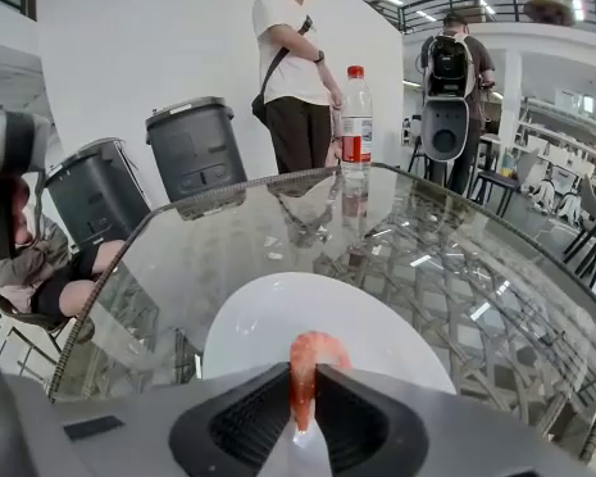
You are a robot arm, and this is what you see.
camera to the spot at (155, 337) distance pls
14.3 cm, roughly.

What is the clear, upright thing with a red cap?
A plastic bottle

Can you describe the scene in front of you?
My gripper is over a white plate on a glass-topped table with a woven pattern beneath it, and a pinkish-orange curved item is at the fingertips. A clear bottle stands near the far edge of the table. Beyond it are two dark bins against a white wall and several people in a bright indoor space.

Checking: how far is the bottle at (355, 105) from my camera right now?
31.1 cm or so.

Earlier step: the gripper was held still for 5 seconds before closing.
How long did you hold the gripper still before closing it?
5 seconds

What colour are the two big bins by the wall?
They are dark grey.

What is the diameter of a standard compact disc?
12 centimetres

